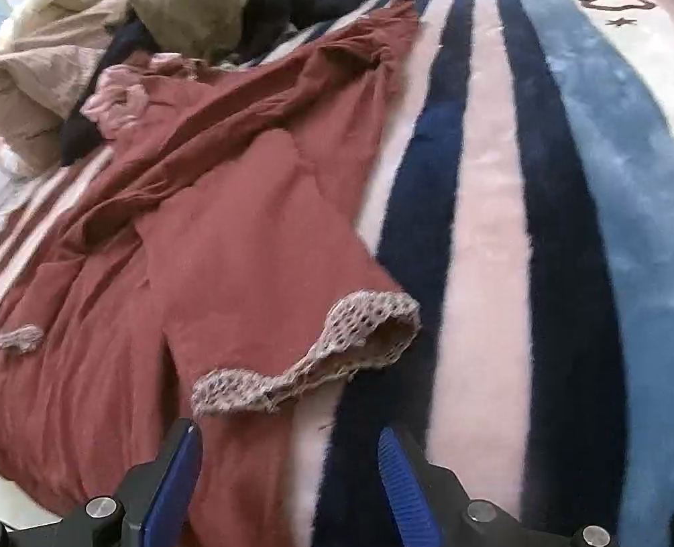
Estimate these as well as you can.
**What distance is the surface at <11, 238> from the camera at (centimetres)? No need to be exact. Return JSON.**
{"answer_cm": 46}

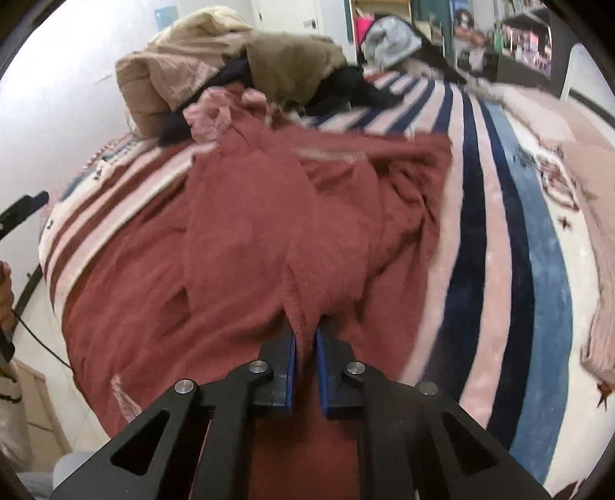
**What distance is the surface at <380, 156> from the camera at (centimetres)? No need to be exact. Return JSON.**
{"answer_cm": 23}

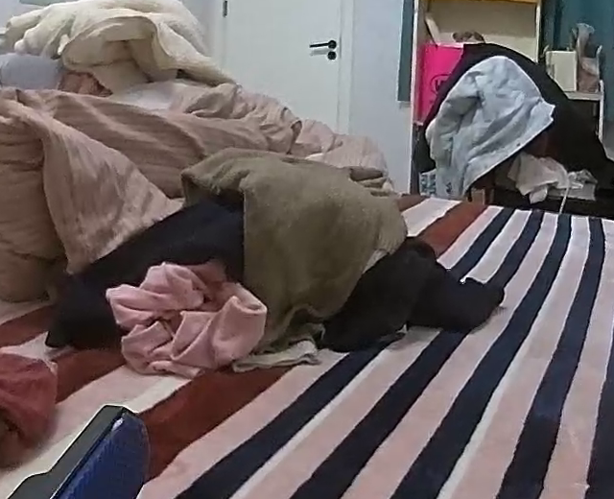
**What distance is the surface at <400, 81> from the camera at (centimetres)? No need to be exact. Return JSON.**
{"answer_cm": 317}

